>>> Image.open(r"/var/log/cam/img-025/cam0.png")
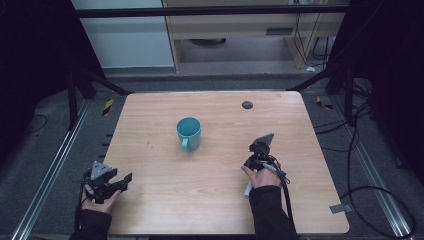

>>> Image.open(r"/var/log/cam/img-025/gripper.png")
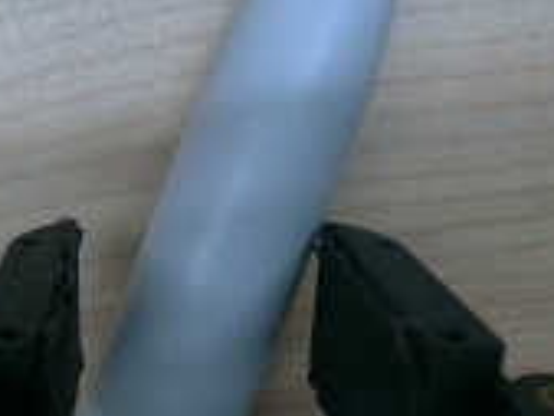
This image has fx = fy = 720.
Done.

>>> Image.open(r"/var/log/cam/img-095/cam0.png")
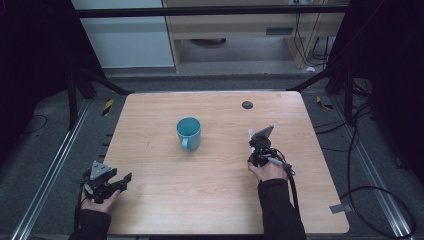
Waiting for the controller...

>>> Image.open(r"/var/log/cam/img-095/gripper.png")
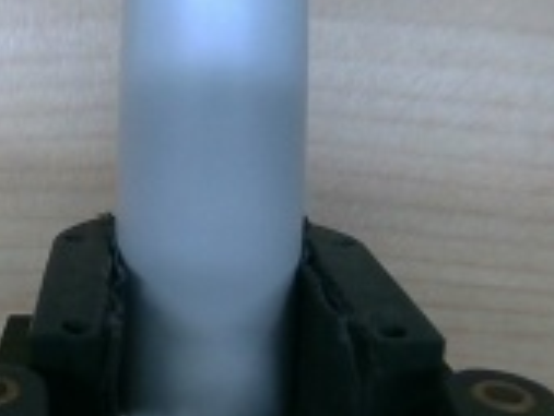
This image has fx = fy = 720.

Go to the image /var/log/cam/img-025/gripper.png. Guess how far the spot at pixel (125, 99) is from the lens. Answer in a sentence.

The camera's distance to the spot at pixel (125, 99) comes out to 11.7 cm.

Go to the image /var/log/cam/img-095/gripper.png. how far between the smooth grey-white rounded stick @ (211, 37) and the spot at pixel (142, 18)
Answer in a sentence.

From the smooth grey-white rounded stick @ (211, 37) to the spot at pixel (142, 18) it is 0.9 cm.

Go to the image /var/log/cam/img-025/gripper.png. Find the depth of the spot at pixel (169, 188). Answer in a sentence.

The distance from the camera to the spot at pixel (169, 188) is 10.8 cm.

